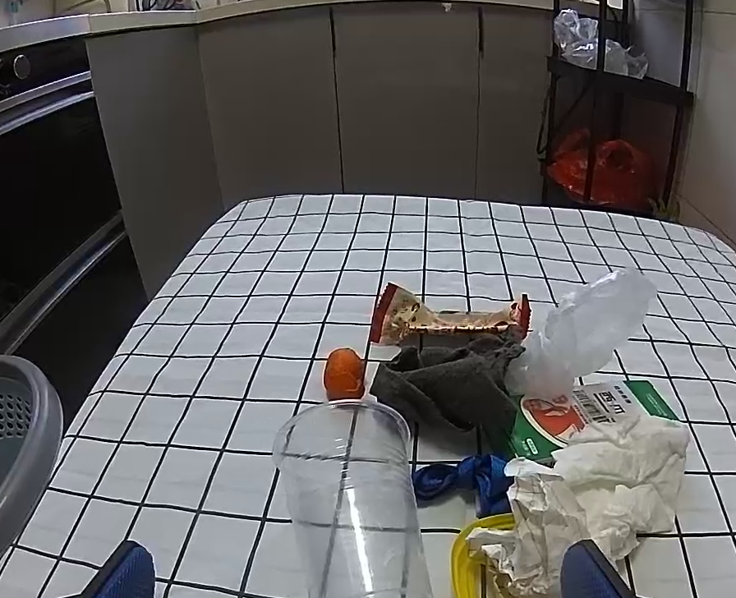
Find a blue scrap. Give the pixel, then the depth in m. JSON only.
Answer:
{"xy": [457, 475], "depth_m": 0.249}

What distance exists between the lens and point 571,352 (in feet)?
0.872

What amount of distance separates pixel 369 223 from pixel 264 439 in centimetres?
34.0

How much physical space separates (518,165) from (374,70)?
0.436 meters

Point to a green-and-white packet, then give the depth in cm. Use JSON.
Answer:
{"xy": [586, 417], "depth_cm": 26.5}

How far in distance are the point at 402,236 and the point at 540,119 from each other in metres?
0.853

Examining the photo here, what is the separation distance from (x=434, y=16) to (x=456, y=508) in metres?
1.187

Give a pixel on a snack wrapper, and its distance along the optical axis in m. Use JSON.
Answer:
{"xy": [450, 317], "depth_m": 0.387}

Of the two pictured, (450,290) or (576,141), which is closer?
(450,290)

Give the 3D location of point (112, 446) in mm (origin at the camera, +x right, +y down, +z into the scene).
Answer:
(-172, 91, 296)

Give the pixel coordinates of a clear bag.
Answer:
[588, 330]

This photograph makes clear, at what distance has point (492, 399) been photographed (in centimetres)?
25.4

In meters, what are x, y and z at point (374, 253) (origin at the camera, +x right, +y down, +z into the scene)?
(0.007, -0.047, 0.516)

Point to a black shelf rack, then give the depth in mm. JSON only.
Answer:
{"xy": [642, 88], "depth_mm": 797}

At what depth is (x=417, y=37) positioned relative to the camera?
113.3 centimetres

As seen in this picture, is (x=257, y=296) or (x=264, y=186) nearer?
(x=257, y=296)

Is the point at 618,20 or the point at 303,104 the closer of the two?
the point at 618,20

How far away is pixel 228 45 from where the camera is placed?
1175 millimetres

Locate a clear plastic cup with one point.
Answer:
(359, 524)

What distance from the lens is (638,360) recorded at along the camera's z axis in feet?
1.157

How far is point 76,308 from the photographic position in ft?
2.494

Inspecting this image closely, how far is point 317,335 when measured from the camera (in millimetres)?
393

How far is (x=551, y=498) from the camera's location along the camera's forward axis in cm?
17.8
